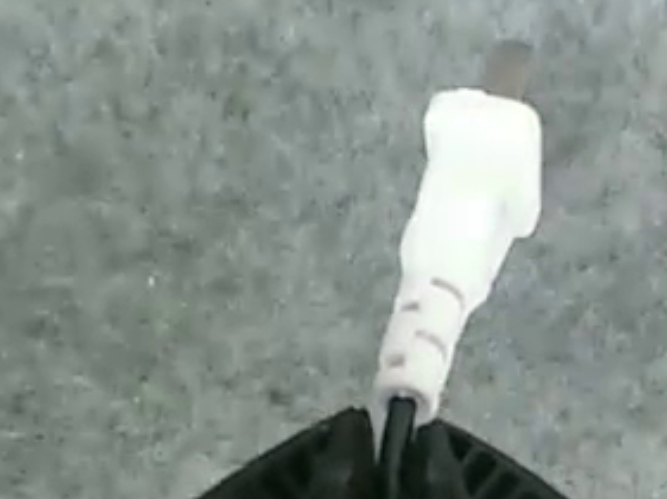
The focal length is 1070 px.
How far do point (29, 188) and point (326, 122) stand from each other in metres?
0.04

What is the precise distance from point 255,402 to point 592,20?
3.36 inches

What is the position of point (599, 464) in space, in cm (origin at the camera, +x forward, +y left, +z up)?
(20.0, -5.1, -4.1)

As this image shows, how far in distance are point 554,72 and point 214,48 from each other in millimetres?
53

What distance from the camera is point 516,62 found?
0.17 m

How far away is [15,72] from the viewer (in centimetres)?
16.3

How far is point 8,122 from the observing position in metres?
0.17

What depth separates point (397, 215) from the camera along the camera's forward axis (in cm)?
17.7

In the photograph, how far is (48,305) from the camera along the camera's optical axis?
0.18 m

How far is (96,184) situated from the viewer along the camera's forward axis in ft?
0.56

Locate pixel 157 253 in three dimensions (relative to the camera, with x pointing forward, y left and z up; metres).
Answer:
(0.175, 0.027, -0.001)

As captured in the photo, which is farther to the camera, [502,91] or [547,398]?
[547,398]

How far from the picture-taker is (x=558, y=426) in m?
0.20

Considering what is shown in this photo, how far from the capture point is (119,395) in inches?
7.21

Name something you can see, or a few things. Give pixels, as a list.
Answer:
- plug (471, 215)

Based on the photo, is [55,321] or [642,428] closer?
[55,321]

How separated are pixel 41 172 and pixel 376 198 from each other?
0.167 feet

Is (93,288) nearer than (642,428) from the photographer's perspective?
Yes
